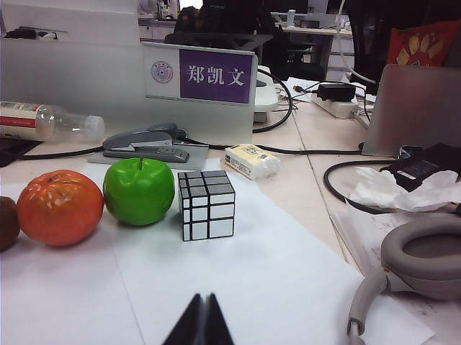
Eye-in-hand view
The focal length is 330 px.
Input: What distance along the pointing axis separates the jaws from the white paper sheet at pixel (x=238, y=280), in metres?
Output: 0.153 metres forward.
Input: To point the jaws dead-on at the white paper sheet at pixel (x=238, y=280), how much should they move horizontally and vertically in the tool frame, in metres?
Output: 0.010 metres right and 0.175 metres down.
